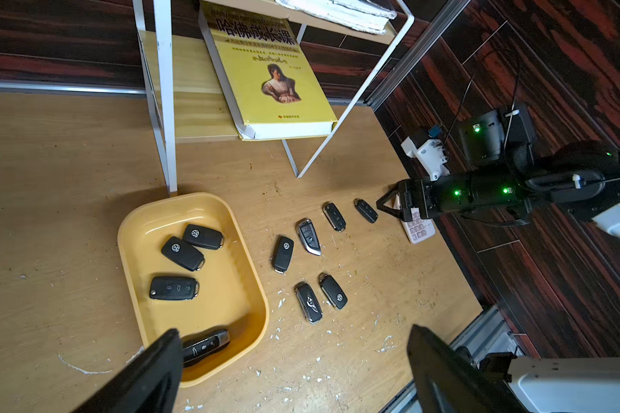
left/right shift for the black VW key at (170,288) ... Left by 190 millimeters
the car key at (177,250) left/right from fingers ... Left by 192 millimeters
